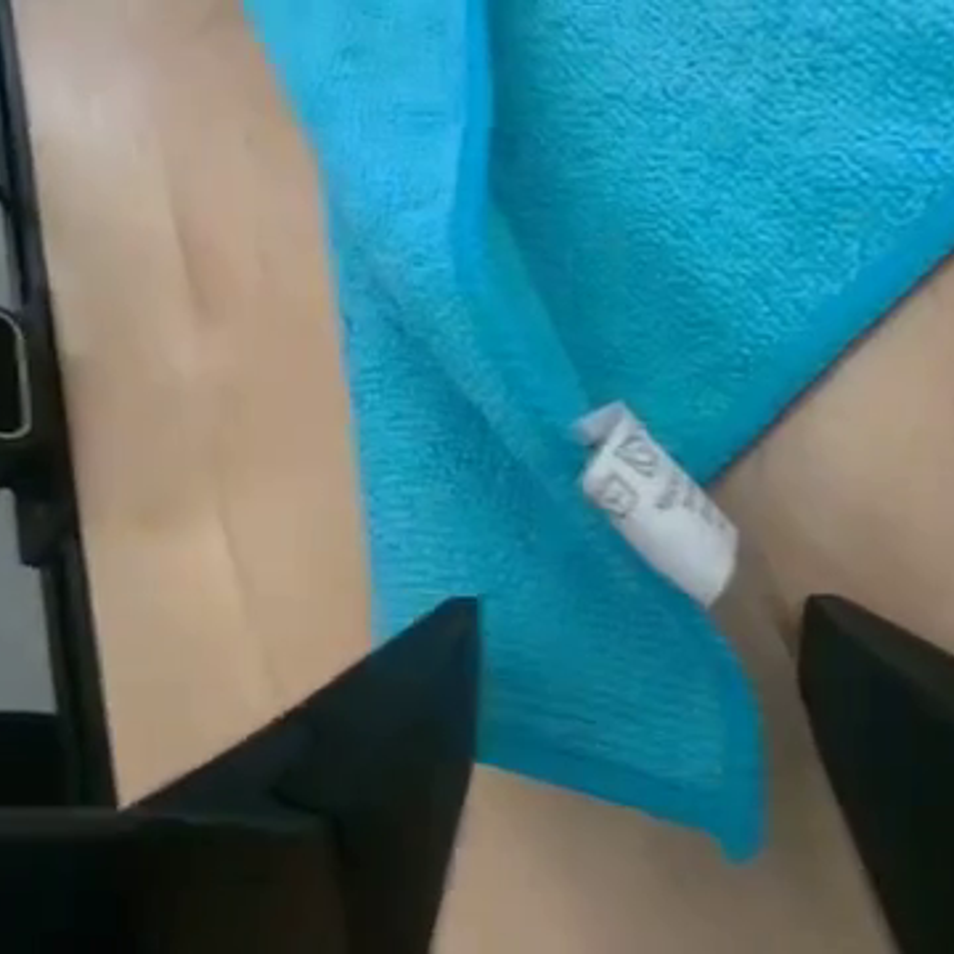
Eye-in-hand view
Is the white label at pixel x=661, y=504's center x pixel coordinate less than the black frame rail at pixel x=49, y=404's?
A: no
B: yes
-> A
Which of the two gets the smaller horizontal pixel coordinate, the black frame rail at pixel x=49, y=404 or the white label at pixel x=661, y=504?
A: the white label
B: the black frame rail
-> B
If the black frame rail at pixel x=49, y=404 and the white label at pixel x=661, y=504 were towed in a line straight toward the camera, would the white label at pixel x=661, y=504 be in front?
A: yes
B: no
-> A
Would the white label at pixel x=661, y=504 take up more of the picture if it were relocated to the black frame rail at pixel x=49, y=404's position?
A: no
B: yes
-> A
